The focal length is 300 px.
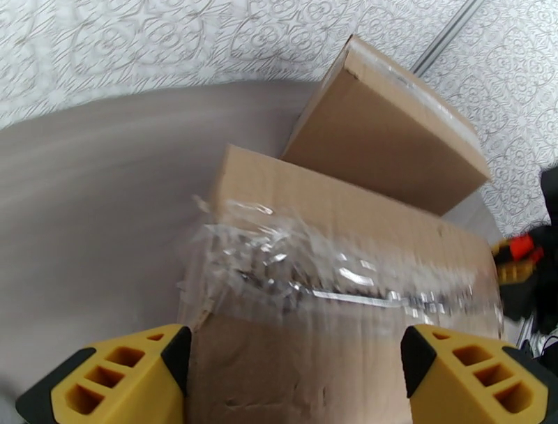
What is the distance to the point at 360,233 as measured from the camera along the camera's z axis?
163 millimetres

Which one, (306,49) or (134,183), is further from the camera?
(306,49)

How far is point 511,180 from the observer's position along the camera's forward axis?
2.018ft

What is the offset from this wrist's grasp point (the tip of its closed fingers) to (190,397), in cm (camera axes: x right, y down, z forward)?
(-4.1, 2.2, -0.8)

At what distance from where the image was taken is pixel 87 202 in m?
0.239

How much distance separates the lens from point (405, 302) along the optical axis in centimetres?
15.0

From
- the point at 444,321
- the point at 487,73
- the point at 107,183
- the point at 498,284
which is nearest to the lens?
the point at 444,321

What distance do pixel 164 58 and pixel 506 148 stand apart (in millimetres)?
788

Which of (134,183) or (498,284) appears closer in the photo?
(498,284)

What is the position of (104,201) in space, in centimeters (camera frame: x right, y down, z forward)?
(-19.6, -0.1, 25.0)

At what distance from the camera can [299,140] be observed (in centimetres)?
33.8

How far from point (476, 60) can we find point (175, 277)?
0.827m

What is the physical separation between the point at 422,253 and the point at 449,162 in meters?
0.171

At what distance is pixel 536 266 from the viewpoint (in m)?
0.175

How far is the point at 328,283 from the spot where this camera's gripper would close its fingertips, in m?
0.049

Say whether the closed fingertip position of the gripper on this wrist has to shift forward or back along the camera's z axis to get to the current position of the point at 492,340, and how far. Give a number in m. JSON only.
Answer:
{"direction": "back", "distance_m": 0.023}

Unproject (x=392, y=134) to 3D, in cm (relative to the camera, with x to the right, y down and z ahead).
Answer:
(10.1, -7.2, 29.4)

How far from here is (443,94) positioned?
710 mm

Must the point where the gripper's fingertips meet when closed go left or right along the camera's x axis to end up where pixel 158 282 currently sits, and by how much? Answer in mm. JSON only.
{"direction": "left", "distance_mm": 129}

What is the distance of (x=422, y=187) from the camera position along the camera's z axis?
0.337 m

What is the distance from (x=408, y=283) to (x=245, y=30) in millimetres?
404

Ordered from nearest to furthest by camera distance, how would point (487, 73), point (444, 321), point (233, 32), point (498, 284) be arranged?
point (444, 321) → point (498, 284) → point (233, 32) → point (487, 73)

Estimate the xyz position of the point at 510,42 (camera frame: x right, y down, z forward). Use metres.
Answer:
(0.557, -0.415, 0.504)

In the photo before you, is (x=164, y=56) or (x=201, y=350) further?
(x=164, y=56)

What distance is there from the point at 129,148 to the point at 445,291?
0.338 metres

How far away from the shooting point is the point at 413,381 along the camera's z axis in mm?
80

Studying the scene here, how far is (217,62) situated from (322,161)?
236mm
